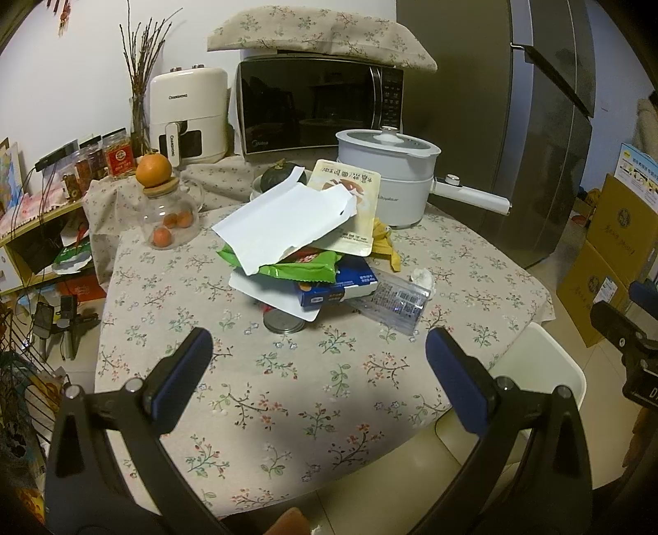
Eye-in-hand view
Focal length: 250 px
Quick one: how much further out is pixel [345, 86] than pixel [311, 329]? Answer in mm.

206 millimeters, approximately.

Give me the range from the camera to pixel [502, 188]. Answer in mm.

I'd say 528 millimeters.

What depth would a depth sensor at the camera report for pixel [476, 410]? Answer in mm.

It's 61 millimeters away.

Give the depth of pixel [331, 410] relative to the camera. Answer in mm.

Close to 234 millimeters.

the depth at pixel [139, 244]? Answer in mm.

Maybe 465 millimeters.

